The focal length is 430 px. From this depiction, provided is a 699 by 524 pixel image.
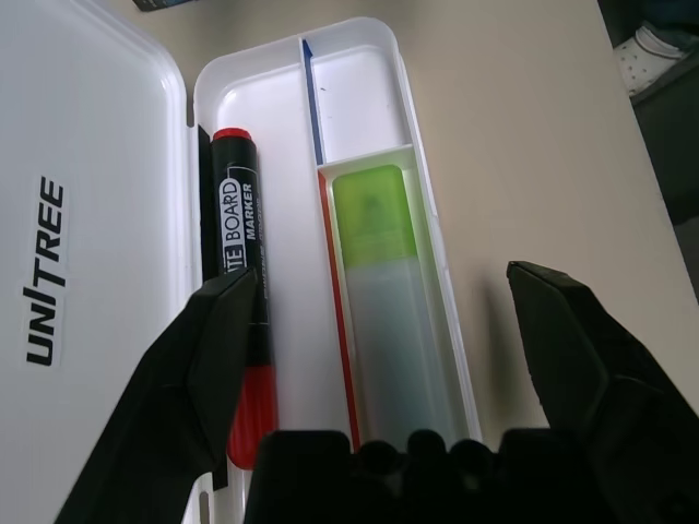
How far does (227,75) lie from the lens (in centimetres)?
18.3

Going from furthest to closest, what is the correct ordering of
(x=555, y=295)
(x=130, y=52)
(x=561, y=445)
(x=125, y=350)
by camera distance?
(x=130, y=52)
(x=125, y=350)
(x=555, y=295)
(x=561, y=445)

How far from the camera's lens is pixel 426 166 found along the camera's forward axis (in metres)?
0.161

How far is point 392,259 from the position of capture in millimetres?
144

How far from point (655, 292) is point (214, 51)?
0.203 m

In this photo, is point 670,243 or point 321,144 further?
point 321,144

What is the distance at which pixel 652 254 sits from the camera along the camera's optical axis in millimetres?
138

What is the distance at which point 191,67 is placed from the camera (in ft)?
0.660

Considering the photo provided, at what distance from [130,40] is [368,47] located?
0.092m

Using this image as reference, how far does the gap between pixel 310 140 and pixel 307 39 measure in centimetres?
4.4

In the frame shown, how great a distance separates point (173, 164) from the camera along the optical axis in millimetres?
166

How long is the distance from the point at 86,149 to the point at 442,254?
12.2cm

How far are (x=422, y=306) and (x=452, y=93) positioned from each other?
8.6 centimetres

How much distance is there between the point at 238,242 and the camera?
0.504ft

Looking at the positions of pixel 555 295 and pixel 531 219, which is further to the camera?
pixel 531 219

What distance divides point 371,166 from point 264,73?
2.62 inches

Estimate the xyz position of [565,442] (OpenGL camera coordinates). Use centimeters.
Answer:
(3.4, -2.8, -6.6)

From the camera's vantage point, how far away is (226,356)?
0.095m

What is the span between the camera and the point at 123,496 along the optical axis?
63 millimetres

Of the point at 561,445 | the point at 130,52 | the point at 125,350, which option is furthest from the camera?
the point at 130,52

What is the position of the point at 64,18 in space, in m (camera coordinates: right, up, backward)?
(-0.092, 0.080, -0.141)

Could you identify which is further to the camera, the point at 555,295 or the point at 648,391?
the point at 555,295

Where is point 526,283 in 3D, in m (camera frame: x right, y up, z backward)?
(0.046, -0.006, -0.110)
